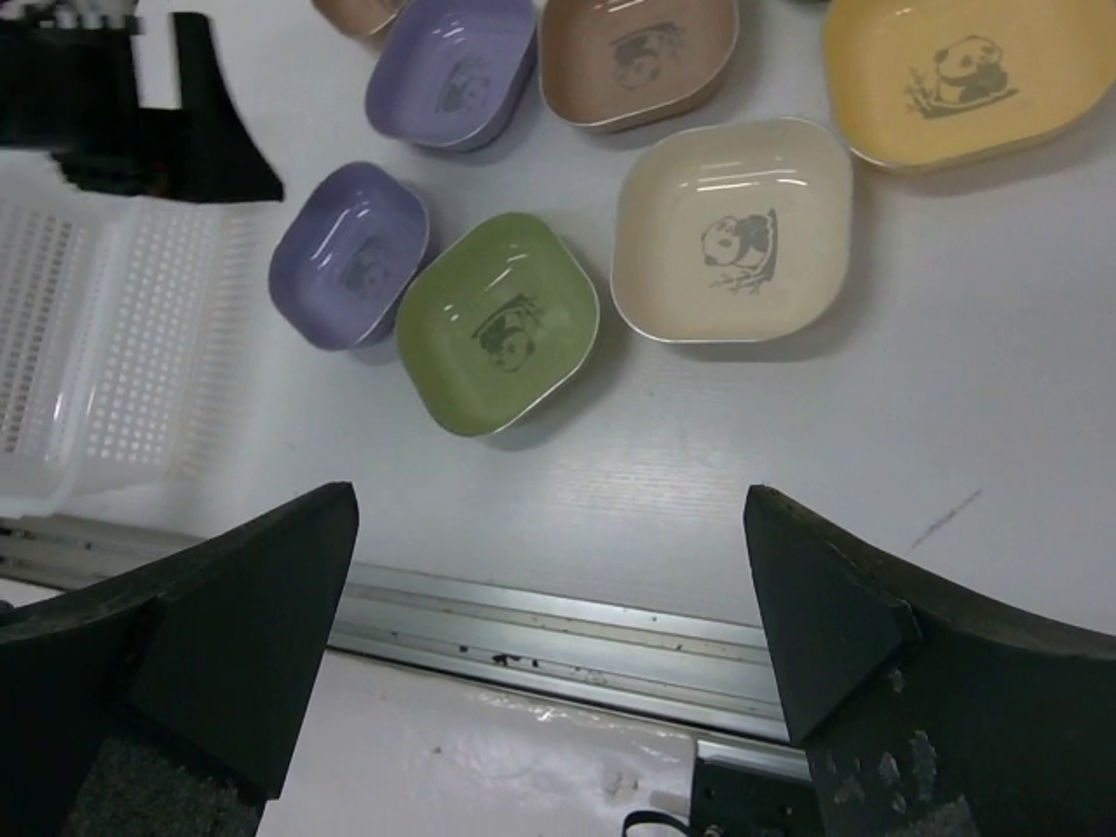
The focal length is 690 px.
Prompt: Which side border of the image, right or left, has less space between it and the yellow plate at pixel [939, 82]?
(a) right (b) left
Response: (a) right

Prompt: Would a gripper nudging the yellow plate at pixel [939, 82] straight to the image's closest side edge push it left or right?
(a) right (b) left
Response: (a) right

